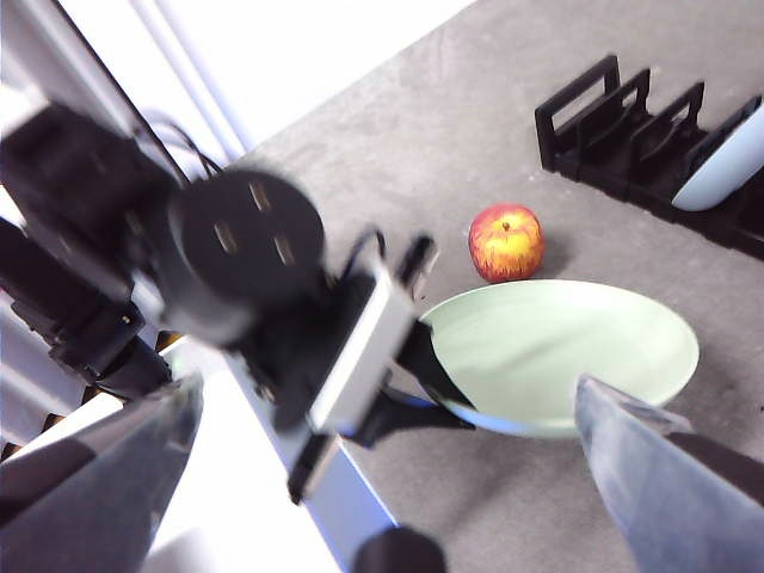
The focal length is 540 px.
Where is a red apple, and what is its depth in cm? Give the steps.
Position in the image: (505, 240)
Edge pixels: (468, 246), (544, 237)
Size in the image = √((544 - 468)² + (246 - 237)²) = 77 px
Actual size ≈ 7.0 cm
Depth = focal length × actual size / size in the image = 540 × 7.0 / 77 = 49.1 cm
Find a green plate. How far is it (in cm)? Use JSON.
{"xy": [562, 339], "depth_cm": 38.0}
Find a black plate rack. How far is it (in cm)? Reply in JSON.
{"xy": [609, 119], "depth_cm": 58.6}
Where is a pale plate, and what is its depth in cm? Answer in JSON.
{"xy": [722, 161], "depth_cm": 39.0}
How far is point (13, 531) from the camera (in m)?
0.072
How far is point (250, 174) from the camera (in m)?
0.230
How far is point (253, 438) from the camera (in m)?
0.520
